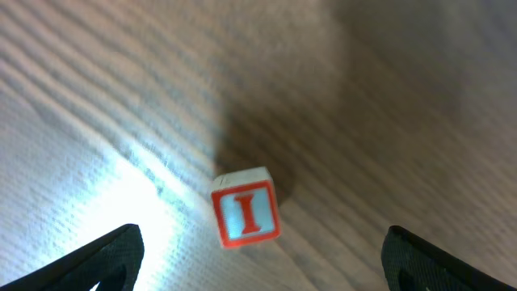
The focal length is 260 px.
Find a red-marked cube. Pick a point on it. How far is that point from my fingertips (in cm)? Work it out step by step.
Where the fingertips would meet: at (258, 238), depth ≈ 9.5 cm
Red-marked cube: at (243, 189), depth ≈ 12.5 cm
Ahead = object depth - fingertip depth = 12.5 - 9.5 = 3.0 cm
Right of the fingertips ≈ -0.7 cm
Down from the fingertips ≈ -1.3 cm
Total distance = sqrt(ahead^2 + right^2 + down^2) = sqrt(3.0^2 + (-0.7)^2 + (-1.3)^2) = 3.3 cm
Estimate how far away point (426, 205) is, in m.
0.168
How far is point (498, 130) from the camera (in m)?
0.167
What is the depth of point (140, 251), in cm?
9.6
